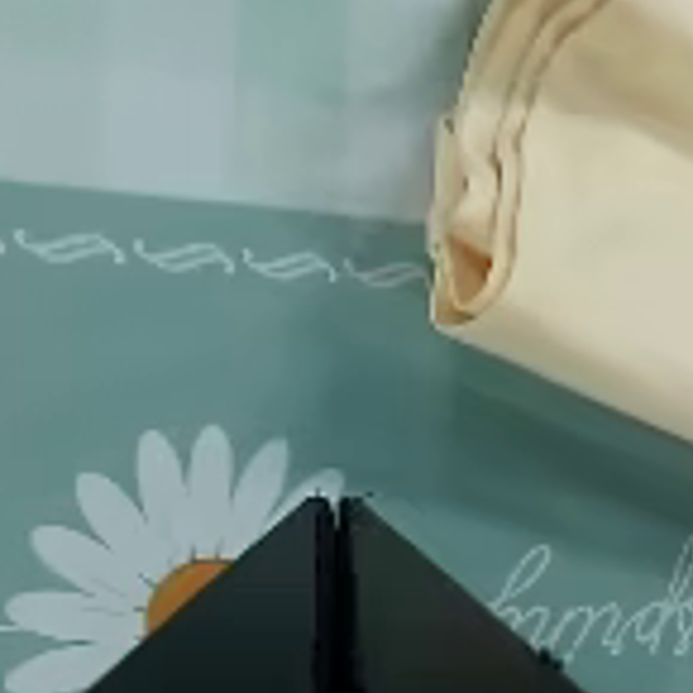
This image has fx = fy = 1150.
Query: How far away does the point at (518,485) sit from the point where this was shot?
Result: Roughly 39.8 cm.
Query: What depth would a depth sensor at the camera report for the point at (83,465)?
Result: Roughly 34.3 cm.
Query: From the point at (313,284), how far is the point at (518,485)?
Result: Roughly 10.1 cm.
Query: I need the actual distance from the point at (83,465) to the point at (69,117), not the on-screen one.
Result: Roughly 10.6 cm.
Query: Estimate the real-world distance between the point at (494,365) and the point at (64,212).
Result: Roughly 15.3 cm.
Query: Distance of the point at (64,212) from the lens?
Result: Roughly 34.7 cm.
Query: Let me know whether the point at (494,365) is farther from the camera than 27 cm. Write 1 for yes and 0 for no.
Result: 1
Query: So how far away from us is the point at (69,117) in this picture?
Result: Roughly 35.0 cm.
